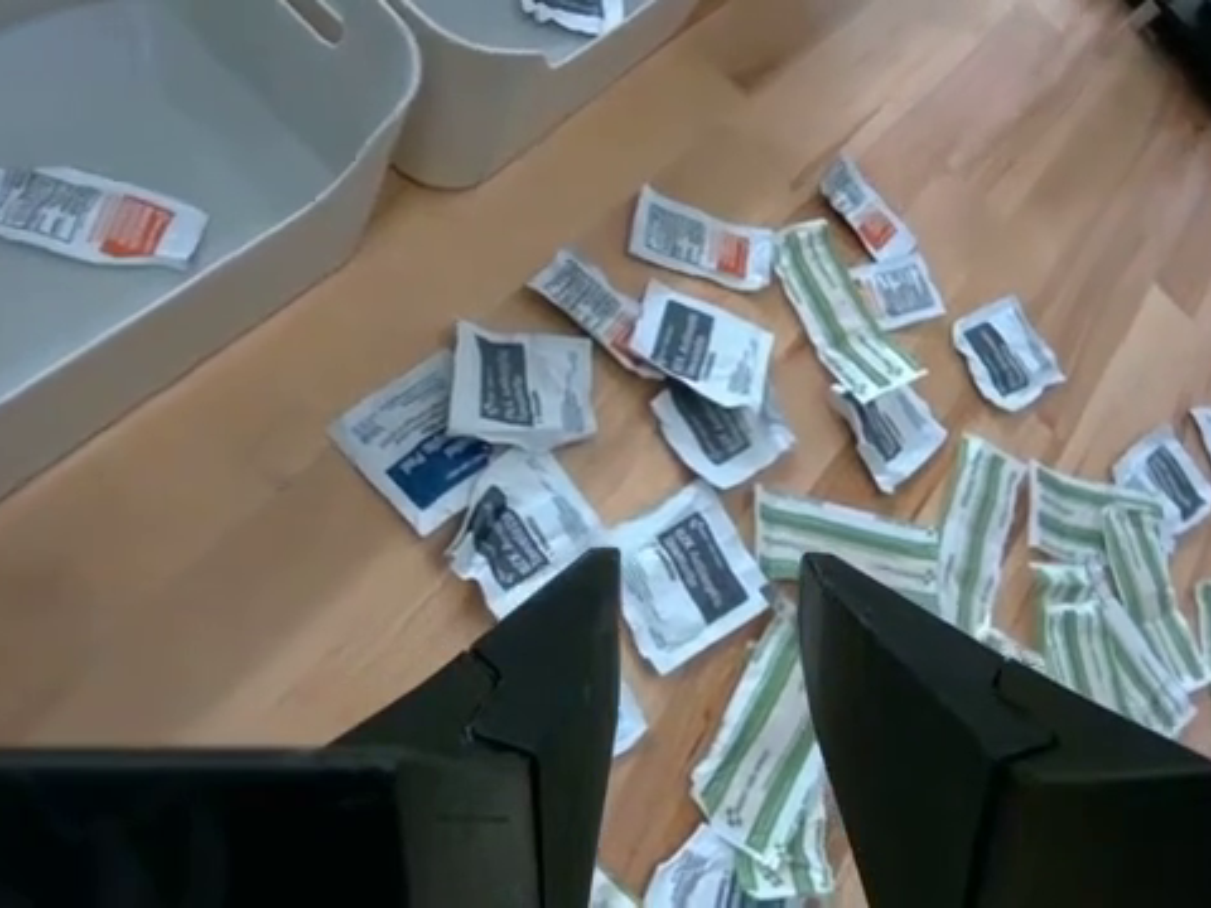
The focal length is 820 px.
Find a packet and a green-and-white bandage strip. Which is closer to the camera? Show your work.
Packet: pixel (92, 218), depth ≈ 25.3 cm
Green-and-white bandage strip: pixel (871, 366), depth ≈ 34.7 cm
Depths: 25.3 < 34.7
Closer: packet
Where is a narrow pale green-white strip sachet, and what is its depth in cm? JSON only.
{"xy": [987, 475], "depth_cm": 36.0}
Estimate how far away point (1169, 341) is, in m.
0.444
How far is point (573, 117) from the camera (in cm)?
34.2
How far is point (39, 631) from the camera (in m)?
0.219
